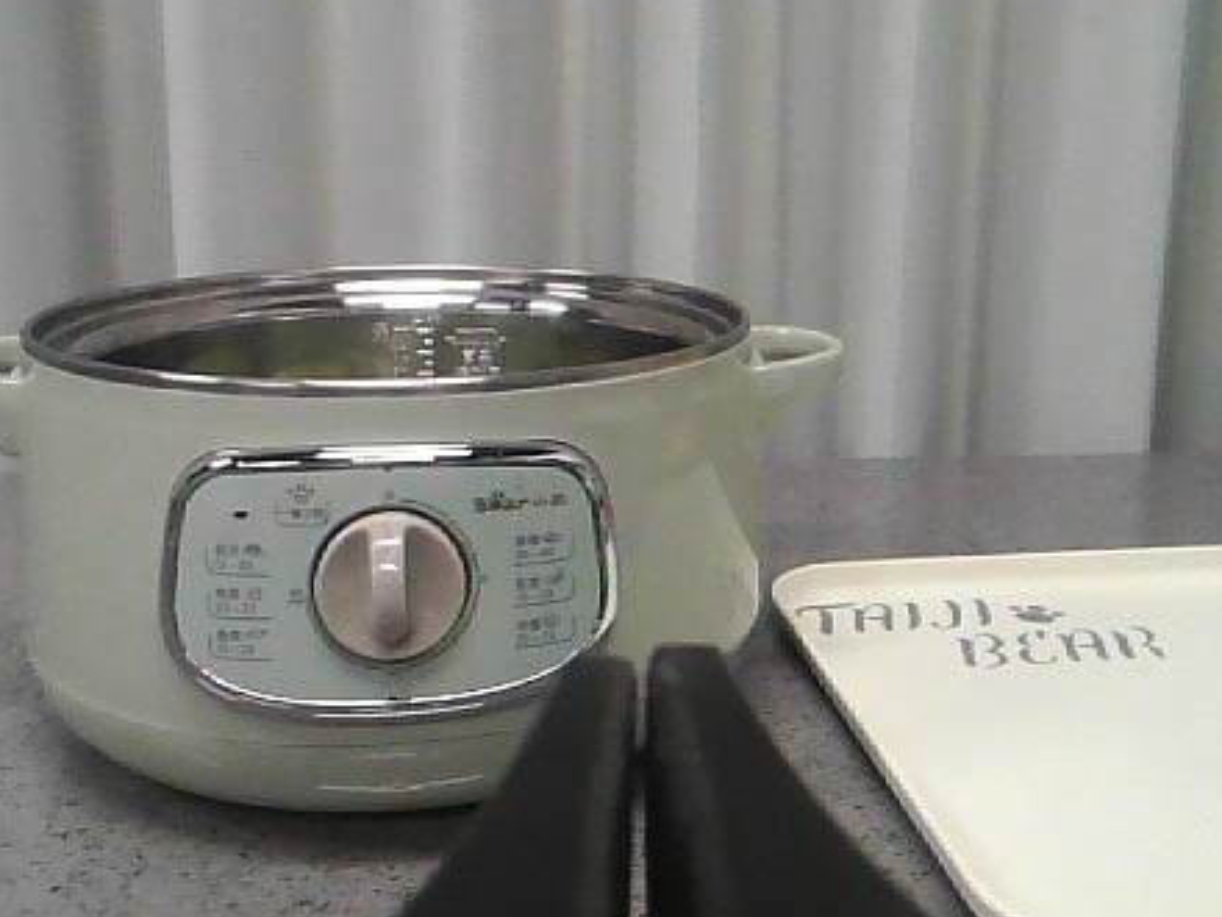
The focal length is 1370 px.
Input: If the wrist turned the camera toward the round knob located at (x=392, y=573), would it be turning left or right?
Output: Left
Input: To find the round knob located at (x=392, y=573) in a copy of this photo rotated 180 degrees, should you look on the right or left?
Output: Right
